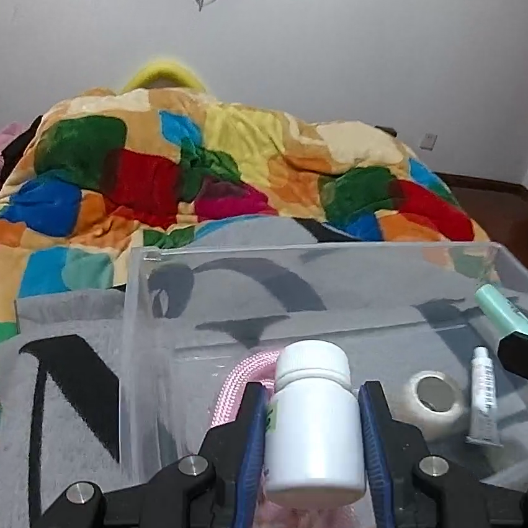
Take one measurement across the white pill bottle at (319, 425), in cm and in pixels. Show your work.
Real span ~ 2.6 cm
Edges: (267, 425), (361, 425)
Span in the image = 361 - 267 = 94 px
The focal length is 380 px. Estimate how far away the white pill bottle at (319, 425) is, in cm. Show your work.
Depth = focal length * real span / span in the image = 380 * 2.6 / 94 = 10.5 cm
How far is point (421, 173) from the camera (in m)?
0.78
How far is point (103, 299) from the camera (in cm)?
39.0
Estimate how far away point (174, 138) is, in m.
0.60
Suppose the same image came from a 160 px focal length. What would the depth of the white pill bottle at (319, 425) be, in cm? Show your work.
Depth = focal length * real span / span in the image = 160 * 2.6 / 94 = 4.4 cm
